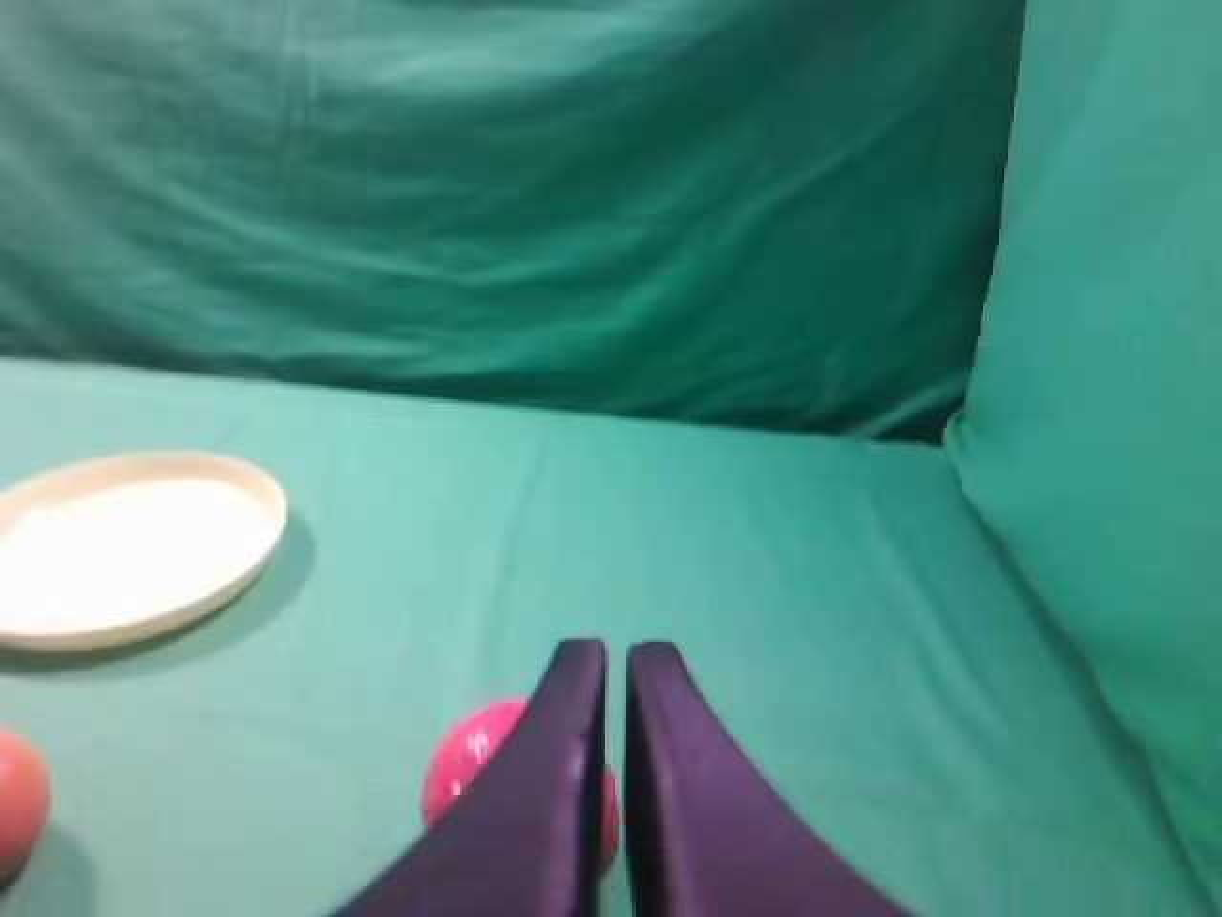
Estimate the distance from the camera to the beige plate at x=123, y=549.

47.6 centimeters.

